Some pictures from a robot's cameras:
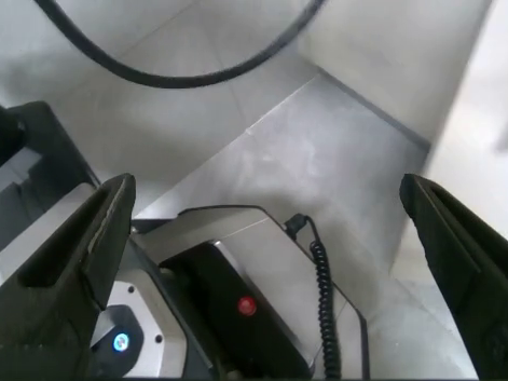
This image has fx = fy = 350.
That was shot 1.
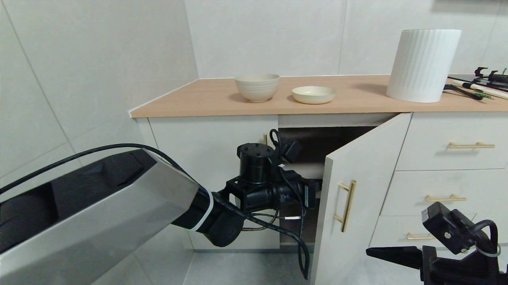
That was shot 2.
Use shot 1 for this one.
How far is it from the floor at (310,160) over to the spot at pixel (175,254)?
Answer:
Around 46.3 cm.
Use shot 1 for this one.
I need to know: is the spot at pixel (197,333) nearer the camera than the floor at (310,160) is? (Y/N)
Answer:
Y.
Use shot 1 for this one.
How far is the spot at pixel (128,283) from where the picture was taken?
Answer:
The spot at pixel (128,283) sits about 34.3 cm away.
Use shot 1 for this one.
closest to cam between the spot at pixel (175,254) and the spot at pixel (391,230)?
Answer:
The spot at pixel (175,254) sits closer.
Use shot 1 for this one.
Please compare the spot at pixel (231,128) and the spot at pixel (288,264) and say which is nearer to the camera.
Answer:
The spot at pixel (288,264).
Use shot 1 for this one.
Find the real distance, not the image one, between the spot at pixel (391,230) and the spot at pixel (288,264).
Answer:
~32.1 cm
